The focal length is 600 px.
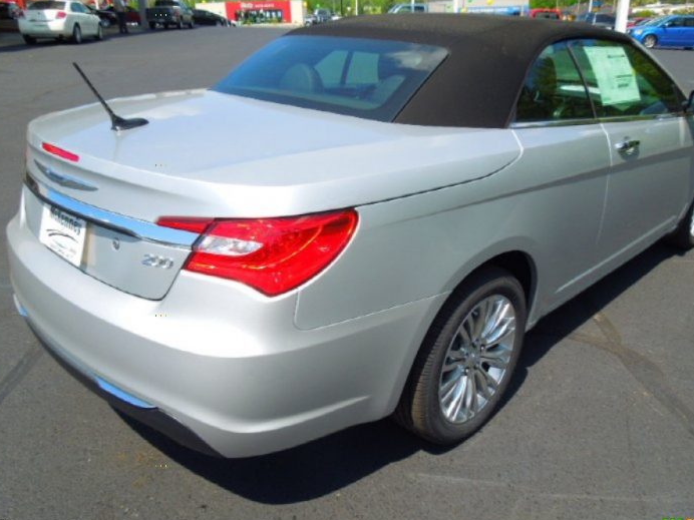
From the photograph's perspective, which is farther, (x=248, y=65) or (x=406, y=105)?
(x=248, y=65)

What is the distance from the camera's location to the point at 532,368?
124 inches

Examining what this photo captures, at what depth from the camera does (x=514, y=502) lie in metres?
2.26

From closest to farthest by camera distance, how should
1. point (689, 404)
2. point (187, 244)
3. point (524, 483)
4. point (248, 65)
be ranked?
point (187, 244) < point (524, 483) < point (689, 404) < point (248, 65)

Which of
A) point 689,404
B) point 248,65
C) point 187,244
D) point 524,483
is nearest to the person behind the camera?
point 187,244

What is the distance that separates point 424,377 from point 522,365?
3.68 ft

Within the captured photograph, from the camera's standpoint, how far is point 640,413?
109 inches

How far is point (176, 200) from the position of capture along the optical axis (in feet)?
5.84

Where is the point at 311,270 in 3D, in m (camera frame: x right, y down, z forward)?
(-0.11, 0.03, 1.78)

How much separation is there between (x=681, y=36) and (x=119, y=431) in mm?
35705

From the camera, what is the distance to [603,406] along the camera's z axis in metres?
2.83

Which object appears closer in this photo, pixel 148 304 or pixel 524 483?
pixel 148 304

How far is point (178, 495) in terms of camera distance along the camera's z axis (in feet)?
7.48

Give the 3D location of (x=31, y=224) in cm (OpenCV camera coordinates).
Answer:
(-128, -14, 246)

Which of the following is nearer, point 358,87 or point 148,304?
point 148,304

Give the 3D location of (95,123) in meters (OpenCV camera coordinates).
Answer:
(-1.01, -0.55, 2.43)

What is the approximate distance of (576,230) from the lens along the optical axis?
2891 mm

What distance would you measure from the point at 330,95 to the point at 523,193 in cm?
101

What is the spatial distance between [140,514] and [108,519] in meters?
0.11

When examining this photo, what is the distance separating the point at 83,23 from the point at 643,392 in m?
28.0

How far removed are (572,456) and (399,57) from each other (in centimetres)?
191

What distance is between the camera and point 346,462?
246cm

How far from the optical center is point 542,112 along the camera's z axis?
270 cm
